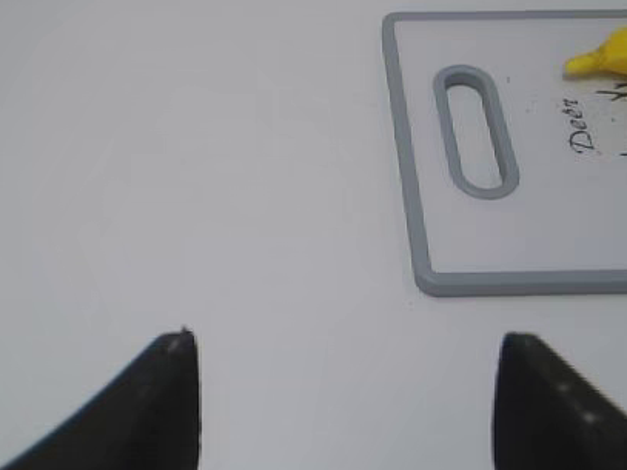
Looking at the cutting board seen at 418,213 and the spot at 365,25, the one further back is the spot at 365,25.
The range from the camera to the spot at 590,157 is 44 cm.
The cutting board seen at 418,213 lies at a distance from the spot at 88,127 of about 21 cm.
